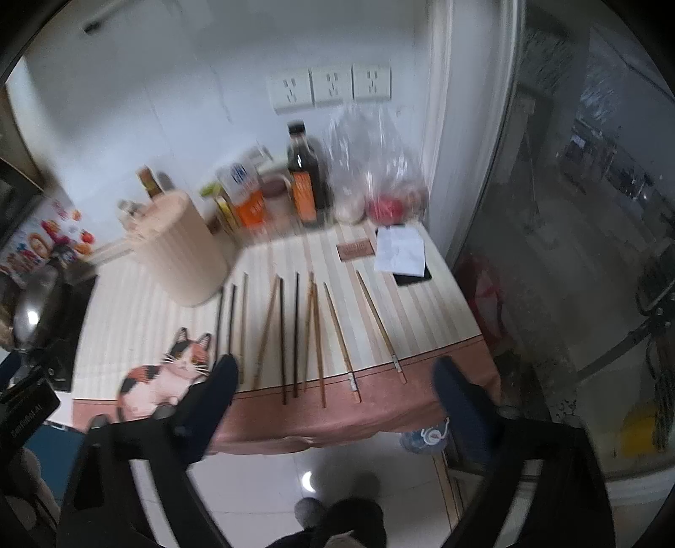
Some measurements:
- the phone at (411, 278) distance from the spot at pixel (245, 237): 375 mm
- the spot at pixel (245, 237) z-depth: 568 mm
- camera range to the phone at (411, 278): 499 mm
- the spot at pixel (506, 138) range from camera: 378 mm
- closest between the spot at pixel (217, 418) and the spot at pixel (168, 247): the spot at pixel (217, 418)
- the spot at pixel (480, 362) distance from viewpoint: 398 mm
